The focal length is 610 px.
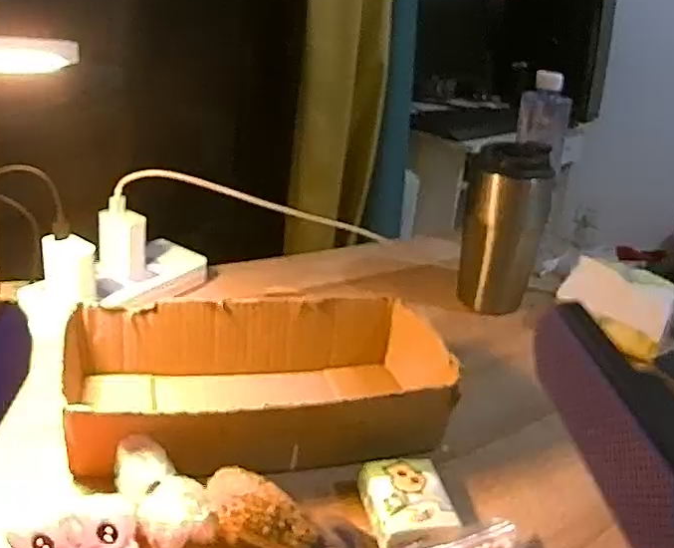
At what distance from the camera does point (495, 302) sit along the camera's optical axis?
2.034ft

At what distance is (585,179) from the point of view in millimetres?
2175

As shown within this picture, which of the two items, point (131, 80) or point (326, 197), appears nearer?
point (131, 80)

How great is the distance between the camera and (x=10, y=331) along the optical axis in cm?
10.1

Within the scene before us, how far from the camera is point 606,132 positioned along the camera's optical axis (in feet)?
6.81

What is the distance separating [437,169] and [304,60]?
490 millimetres

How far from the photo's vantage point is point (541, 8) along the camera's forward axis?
1.78 m

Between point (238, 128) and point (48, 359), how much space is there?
846 mm

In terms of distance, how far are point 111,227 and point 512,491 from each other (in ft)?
1.37

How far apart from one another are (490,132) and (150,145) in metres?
0.83

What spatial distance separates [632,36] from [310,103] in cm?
149.4

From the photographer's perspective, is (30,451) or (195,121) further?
(195,121)

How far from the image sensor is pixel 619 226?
7.154ft

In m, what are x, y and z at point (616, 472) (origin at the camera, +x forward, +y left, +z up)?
(0.088, -0.045, -0.034)

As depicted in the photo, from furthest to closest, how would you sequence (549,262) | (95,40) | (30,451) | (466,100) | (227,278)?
(466,100) > (95,40) > (549,262) > (227,278) > (30,451)

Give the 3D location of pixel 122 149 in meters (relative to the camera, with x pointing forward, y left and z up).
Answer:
(1.076, 0.401, 0.224)

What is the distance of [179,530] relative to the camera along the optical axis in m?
0.31

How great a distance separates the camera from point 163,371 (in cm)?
46.7

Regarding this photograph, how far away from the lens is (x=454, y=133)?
56.22 inches

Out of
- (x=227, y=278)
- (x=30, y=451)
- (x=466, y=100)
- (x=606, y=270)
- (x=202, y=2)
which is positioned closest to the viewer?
(x=30, y=451)

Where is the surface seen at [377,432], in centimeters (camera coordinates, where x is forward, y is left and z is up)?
(39.9, -2.8, -10.7)

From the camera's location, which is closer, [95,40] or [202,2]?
[95,40]

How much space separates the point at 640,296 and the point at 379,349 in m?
0.27
